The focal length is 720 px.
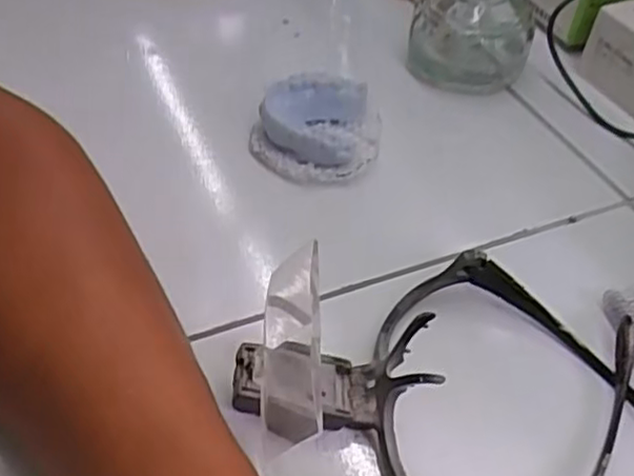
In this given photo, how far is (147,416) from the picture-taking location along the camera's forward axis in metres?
0.215

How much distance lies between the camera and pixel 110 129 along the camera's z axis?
916mm

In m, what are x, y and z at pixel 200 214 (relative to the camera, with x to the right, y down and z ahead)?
(-0.162, -0.033, 1.002)

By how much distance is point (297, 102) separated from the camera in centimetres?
41.9

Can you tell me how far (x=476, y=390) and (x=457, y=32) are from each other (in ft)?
0.858

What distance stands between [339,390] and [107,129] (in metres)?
0.712

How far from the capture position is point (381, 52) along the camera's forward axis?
68.2cm

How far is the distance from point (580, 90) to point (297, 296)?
25.2 centimetres

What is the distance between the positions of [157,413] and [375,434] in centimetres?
9.9

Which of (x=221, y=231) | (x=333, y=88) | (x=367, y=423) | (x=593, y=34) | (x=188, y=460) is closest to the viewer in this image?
(x=188, y=460)

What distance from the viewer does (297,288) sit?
297mm

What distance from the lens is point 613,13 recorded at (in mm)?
454

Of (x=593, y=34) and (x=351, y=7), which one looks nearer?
(x=593, y=34)

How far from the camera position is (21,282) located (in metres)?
0.266

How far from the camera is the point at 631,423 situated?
0.287m

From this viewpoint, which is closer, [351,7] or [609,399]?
[609,399]

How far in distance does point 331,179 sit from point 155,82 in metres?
0.483

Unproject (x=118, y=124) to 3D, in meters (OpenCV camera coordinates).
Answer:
(-0.250, -0.142, 0.906)

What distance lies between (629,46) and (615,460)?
0.273 m

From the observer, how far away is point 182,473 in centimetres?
20.1

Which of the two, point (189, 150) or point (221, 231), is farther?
point (221, 231)

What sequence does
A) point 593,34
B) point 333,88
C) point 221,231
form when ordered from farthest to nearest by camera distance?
point 221,231 > point 593,34 > point 333,88

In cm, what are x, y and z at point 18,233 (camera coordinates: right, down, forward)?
(-11.6, -0.2, 27.9)
